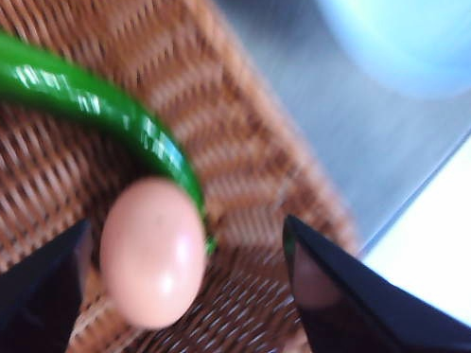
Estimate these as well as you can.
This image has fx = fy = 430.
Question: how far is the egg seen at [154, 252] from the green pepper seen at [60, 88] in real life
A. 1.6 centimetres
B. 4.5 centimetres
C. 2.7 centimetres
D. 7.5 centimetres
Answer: D.

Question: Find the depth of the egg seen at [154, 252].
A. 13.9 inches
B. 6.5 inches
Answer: B.

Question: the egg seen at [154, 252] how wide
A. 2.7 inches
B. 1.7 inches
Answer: B.

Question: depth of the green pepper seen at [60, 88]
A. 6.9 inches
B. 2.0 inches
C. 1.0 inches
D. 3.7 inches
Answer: A.

